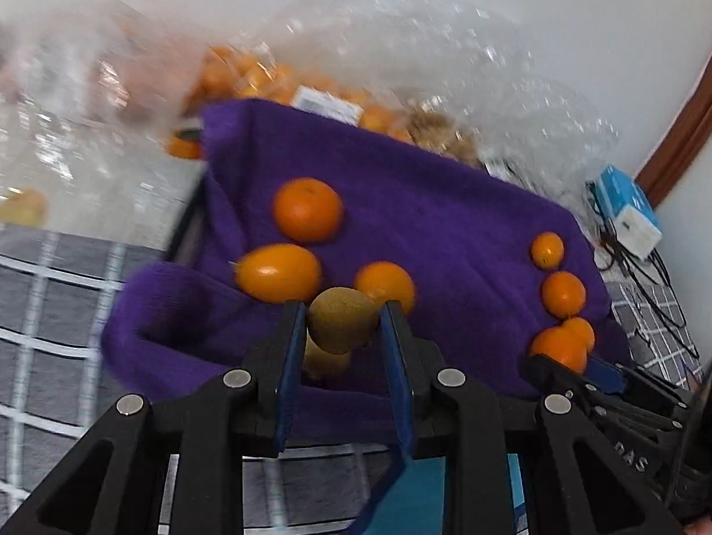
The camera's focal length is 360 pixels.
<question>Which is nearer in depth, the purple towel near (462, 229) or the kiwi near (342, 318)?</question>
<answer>the kiwi</answer>
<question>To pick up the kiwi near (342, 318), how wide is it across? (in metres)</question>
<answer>0.023 metres</answer>
